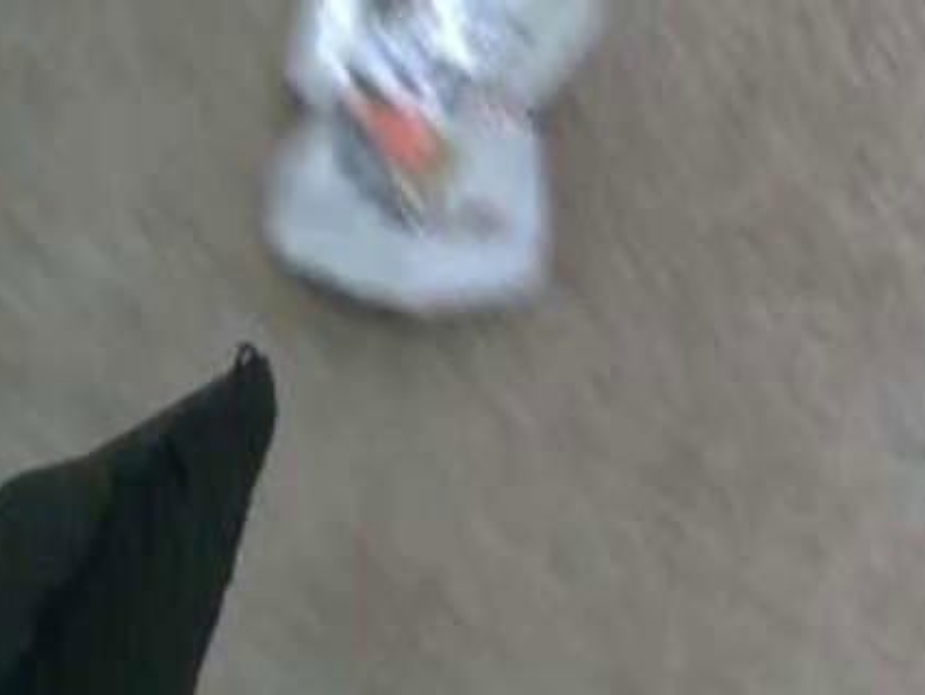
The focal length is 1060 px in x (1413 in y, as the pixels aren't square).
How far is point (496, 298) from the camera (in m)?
0.27
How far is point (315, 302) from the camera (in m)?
0.26
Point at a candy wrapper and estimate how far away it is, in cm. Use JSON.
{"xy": [411, 207], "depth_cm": 26.6}
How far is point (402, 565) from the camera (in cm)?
25.7
